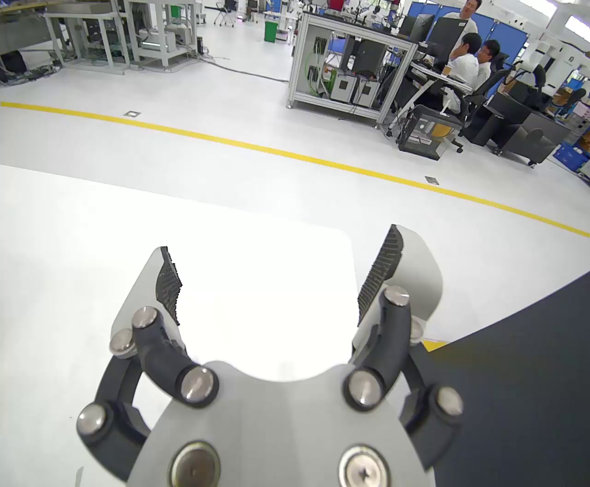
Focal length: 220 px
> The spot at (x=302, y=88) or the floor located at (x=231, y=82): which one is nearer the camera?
The spot at (x=302, y=88)
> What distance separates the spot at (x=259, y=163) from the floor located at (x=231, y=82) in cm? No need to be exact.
190 cm
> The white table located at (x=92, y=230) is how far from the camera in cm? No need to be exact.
38 cm
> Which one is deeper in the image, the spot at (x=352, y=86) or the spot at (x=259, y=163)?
The spot at (x=352, y=86)
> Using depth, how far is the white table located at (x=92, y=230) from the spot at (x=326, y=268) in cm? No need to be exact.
42 cm
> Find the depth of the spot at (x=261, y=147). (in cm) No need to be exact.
191 cm
